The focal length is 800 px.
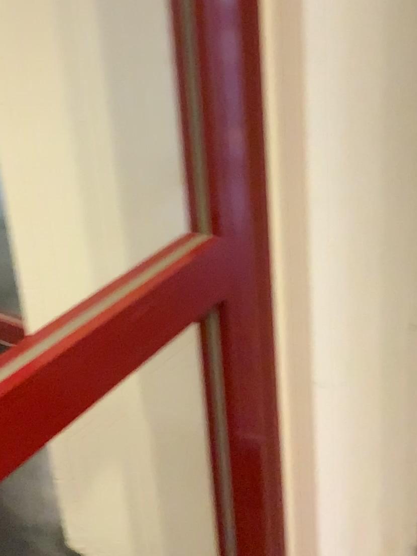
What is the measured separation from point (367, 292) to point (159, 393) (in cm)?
44

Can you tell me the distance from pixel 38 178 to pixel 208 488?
66 centimetres

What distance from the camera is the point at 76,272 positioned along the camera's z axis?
154cm

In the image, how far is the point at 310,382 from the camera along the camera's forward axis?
4.35 ft

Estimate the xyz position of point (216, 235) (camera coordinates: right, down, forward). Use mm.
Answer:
(10, -58, 1096)

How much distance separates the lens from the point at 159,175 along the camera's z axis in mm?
1247

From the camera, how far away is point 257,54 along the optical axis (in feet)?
3.29

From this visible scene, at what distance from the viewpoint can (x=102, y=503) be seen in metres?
1.95

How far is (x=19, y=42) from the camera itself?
1.47 metres

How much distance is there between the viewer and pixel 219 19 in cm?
100

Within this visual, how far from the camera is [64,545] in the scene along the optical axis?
6.91 feet

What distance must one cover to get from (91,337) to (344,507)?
843 millimetres

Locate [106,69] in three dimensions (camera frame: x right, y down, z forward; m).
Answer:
(-0.16, -0.32, 1.22)

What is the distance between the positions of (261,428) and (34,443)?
18.6 inches

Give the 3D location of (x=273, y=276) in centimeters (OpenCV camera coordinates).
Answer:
(9, 0, 117)

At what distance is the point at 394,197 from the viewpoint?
1.43 m
